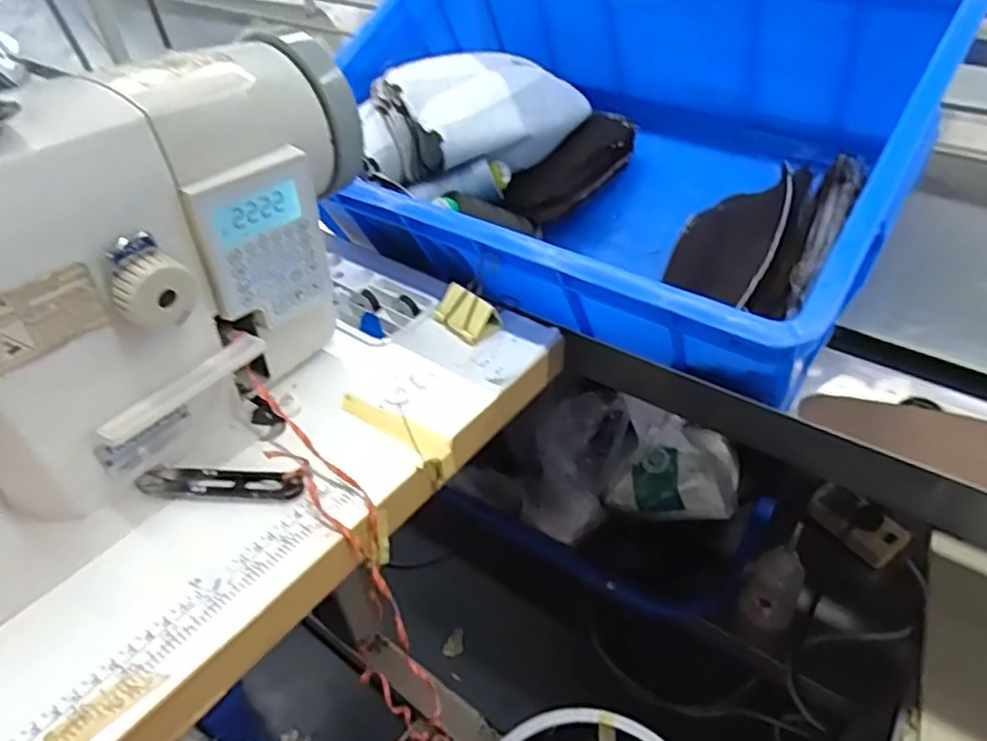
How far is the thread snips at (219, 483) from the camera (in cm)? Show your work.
Opposite edges: (134, 482), (304, 487)
Actual span ≈ 10.8 cm
Apparent span = √((304 − 134)² + (487 − 482)²) = 170 px
Focal length ≈ 670 px
Distance = focal length × actual span / apparent span = 670 × 10.8 / 170 = 42.6 cm
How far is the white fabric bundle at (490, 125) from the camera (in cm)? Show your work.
Opposite edges: (363, 138), (593, 110)
Actual span ≈ 23.9 cm
Apparent span = √((593 − 363)² + (138 − 110)²) = 232 px
Distance = focal length × actual span / apparent span = 670 × 23.9 / 232 = 69.0 cm
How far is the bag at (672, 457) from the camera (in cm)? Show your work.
Opposite edges: (605, 494), (736, 494)
Actual span ≈ 15.6 cm
Apparent span = 736 − 605 = 131 px
Distance = focal length × actual span / apparent span = 670 × 15.6 / 131 = 79.8 cm
